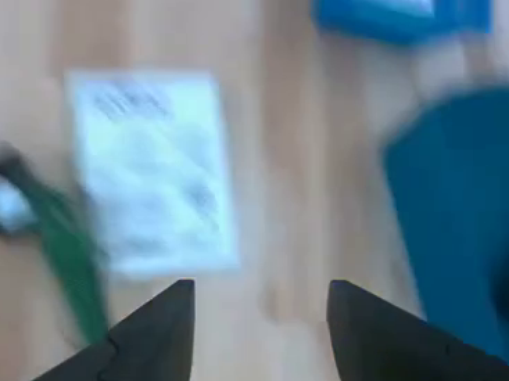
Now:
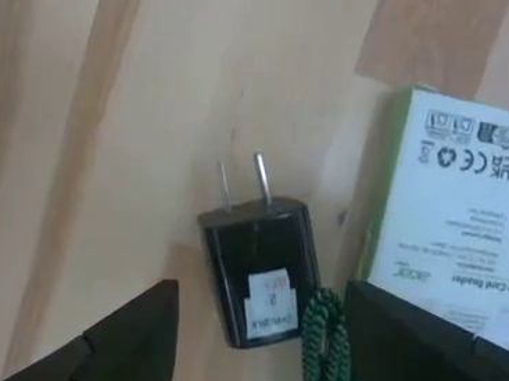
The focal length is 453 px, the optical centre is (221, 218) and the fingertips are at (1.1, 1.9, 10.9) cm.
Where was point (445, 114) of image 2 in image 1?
[103, 95]
